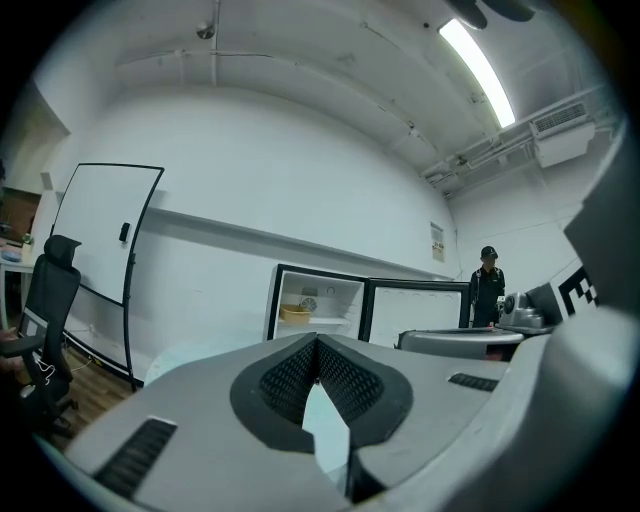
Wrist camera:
- Is the spot at (314, 286) nearer to the point the photo was taken from than the spot at (372, 151)? (yes/no)
- Yes.
- What's the camera depth reading for the spot at (454, 262)?
- 200.6 cm.
- Give a pixel on any container, and its distance along the optical axis in cm.
- (294, 313), 55.2 cm
